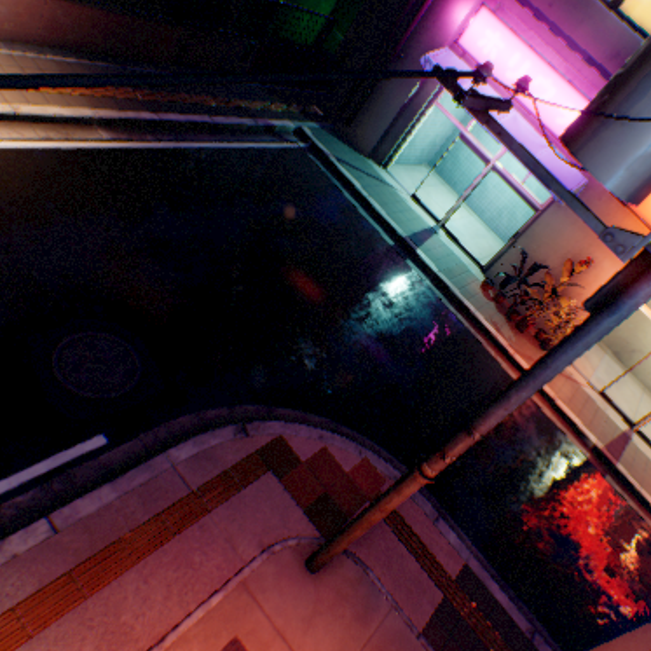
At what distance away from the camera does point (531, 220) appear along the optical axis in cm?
1388

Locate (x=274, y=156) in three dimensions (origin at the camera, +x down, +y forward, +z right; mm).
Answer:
(-4179, 13729, -1147)

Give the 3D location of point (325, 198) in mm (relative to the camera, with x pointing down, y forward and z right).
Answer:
(-3171, 13699, 82)

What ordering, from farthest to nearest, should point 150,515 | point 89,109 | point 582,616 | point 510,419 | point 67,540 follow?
point 510,419
point 89,109
point 582,616
point 150,515
point 67,540

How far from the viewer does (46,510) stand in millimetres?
6401

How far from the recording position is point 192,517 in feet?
22.5

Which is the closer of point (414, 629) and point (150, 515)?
point (150, 515)

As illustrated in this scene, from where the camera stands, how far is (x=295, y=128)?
1498 centimetres

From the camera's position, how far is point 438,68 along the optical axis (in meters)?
4.47

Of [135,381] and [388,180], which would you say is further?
[388,180]

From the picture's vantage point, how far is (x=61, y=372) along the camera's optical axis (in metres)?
7.47

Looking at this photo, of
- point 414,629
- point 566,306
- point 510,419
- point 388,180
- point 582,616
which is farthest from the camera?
point 388,180

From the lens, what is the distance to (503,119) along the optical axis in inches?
510

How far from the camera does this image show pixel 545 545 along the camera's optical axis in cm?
974

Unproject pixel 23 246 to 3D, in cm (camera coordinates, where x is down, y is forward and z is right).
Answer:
(-113, 839, -409)

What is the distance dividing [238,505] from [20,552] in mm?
2234

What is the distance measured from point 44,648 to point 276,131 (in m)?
12.1

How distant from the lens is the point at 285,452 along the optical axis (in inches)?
316

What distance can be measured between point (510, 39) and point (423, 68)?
2.43 meters

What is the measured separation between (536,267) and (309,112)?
7848mm

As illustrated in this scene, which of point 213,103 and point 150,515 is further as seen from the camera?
point 213,103

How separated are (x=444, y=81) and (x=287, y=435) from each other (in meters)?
5.42

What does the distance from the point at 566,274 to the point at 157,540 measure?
35.7 ft
